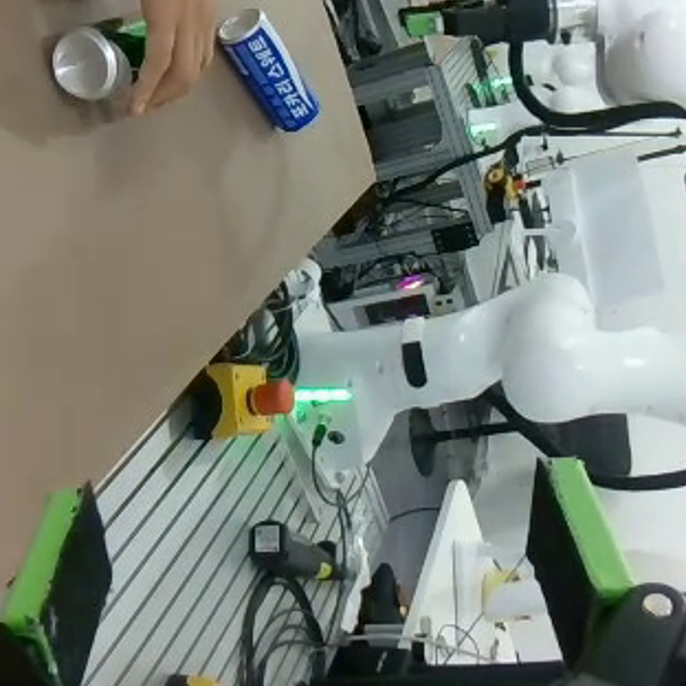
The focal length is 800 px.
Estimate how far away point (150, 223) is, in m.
0.603
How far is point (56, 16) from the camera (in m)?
0.540
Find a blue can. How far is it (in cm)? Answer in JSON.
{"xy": [253, 45], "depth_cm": 74.6}
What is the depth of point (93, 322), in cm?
52.5
